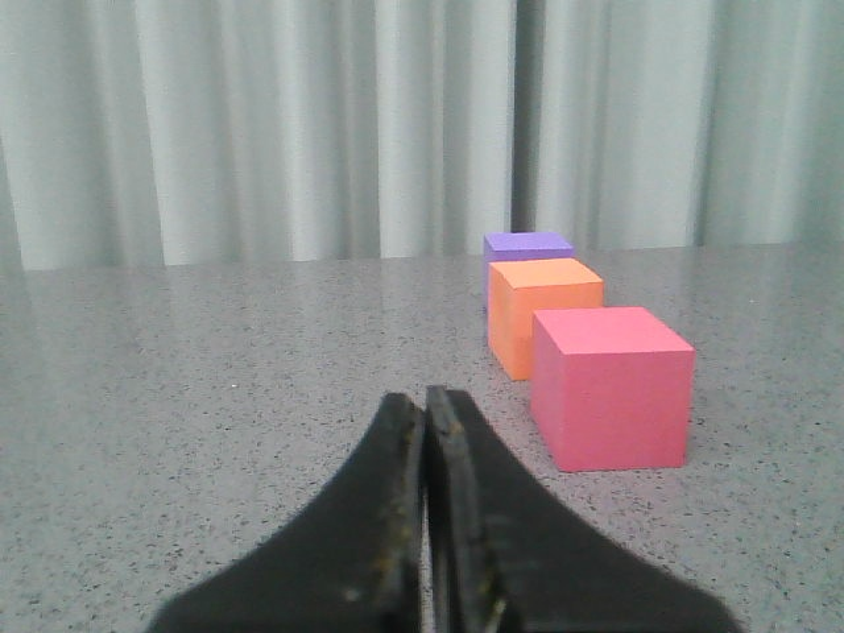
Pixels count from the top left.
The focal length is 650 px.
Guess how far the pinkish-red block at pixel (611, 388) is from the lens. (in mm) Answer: The depth is 295mm.
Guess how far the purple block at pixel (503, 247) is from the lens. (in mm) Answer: The depth is 495mm.
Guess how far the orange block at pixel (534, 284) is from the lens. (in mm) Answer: The depth is 394mm.
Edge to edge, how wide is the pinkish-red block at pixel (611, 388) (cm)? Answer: I'd say 8.1cm.
